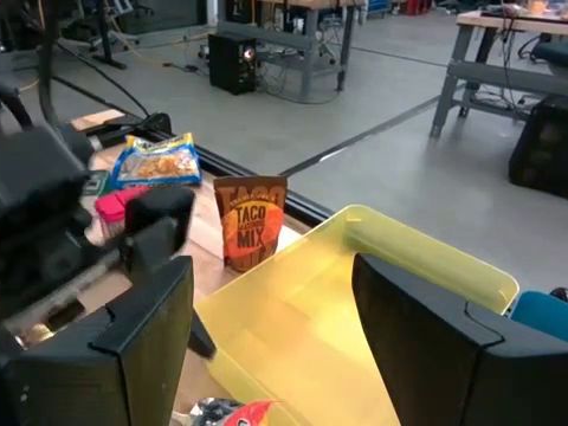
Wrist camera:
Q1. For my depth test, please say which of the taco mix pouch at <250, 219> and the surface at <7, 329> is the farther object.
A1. taco mix pouch at <250, 219>

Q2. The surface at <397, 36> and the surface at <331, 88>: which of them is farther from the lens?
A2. surface at <397, 36>

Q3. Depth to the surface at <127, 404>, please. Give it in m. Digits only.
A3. 0.059

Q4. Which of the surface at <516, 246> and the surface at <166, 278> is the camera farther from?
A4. surface at <516, 246>

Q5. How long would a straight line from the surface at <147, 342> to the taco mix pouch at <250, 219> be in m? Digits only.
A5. 0.355

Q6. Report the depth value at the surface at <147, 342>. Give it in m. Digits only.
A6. 0.067

